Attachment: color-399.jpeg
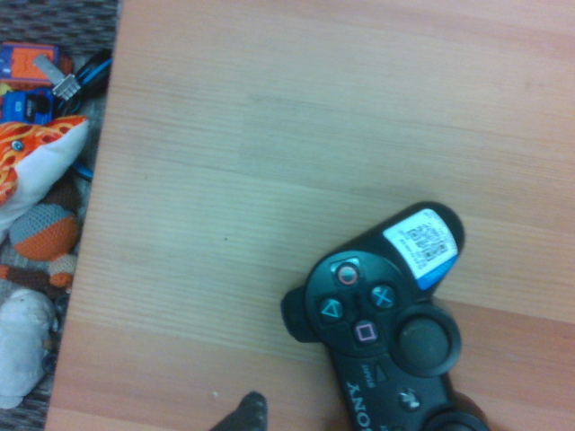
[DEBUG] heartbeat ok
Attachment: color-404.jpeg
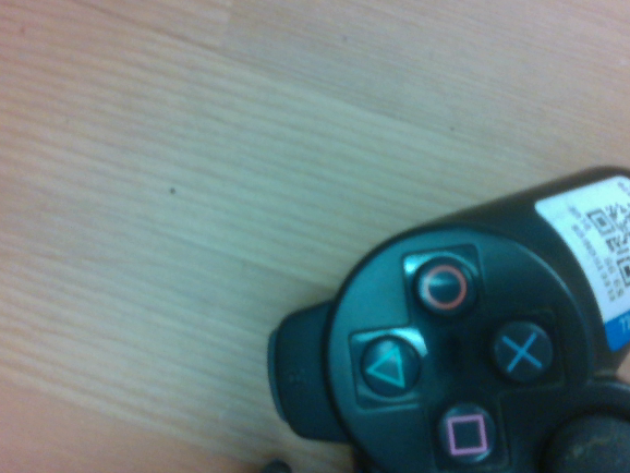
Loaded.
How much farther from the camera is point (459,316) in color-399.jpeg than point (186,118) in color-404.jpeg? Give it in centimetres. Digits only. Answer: 10.8
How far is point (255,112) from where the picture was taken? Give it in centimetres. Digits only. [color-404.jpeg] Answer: 17.7
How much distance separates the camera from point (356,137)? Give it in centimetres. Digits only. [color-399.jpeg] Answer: 29.5
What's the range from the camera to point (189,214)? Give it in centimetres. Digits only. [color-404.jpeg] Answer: 17.6
